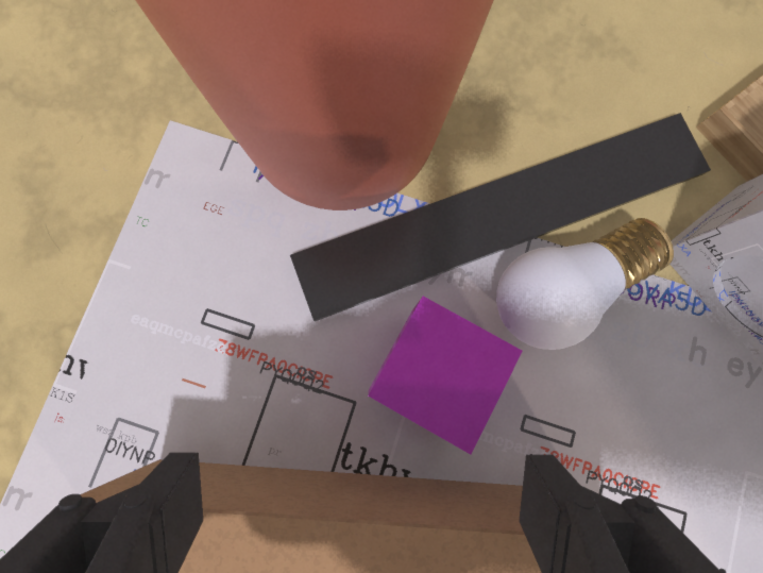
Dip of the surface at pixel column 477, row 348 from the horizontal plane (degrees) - 0°
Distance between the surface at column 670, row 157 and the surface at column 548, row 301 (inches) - 5 inches
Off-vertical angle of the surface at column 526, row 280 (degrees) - 45°
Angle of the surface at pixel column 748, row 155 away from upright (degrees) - 0°
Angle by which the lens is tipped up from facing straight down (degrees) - 10°
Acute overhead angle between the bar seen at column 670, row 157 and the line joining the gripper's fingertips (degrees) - 22°
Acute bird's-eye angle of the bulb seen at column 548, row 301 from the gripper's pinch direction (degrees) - 29°
